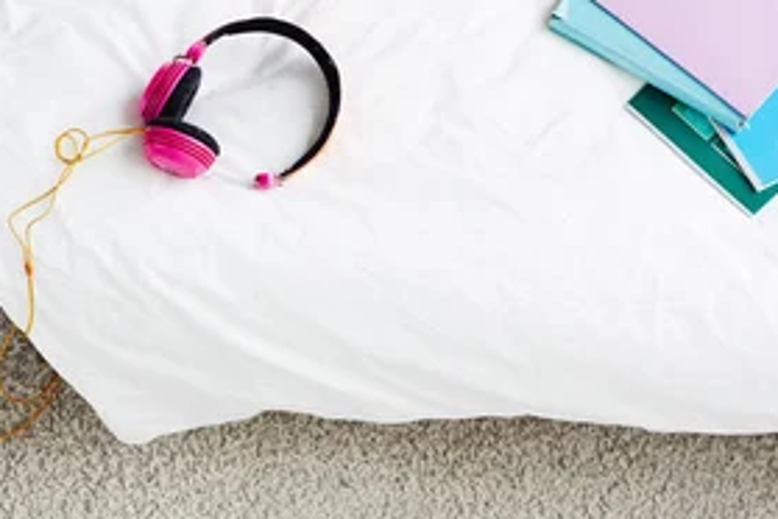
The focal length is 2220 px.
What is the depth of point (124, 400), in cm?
226.6
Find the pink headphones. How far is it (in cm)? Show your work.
Pixel: (182, 93)
Endpoints: (143, 135), (333, 62)
Span in pixels = sqrt((333 - 143)^2 + (135 - 62)^2) = 204 px
Real span: about 19.1 cm
Distance from the camera = focal length * real span / span in pixels = 2220 * 19.1 / 204 = 207.9 cm
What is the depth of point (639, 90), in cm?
219.3
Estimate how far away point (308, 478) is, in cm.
256.0
